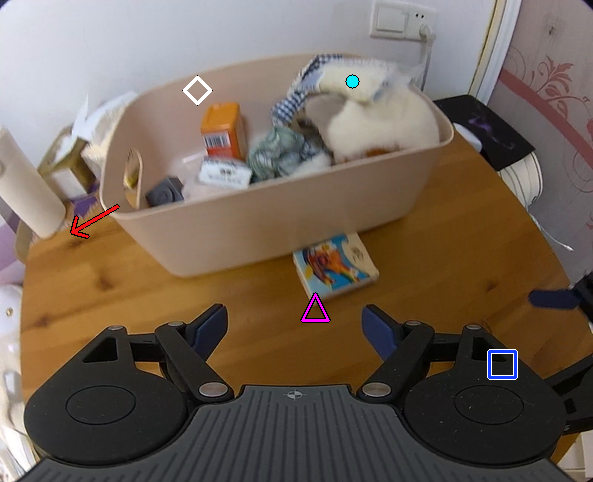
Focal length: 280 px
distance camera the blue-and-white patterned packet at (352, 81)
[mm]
188 mm

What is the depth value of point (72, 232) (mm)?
279 mm

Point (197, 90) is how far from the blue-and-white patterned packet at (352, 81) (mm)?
195 mm

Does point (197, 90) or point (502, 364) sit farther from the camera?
point (197, 90)

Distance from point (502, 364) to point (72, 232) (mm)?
437 mm

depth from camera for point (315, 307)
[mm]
243 mm

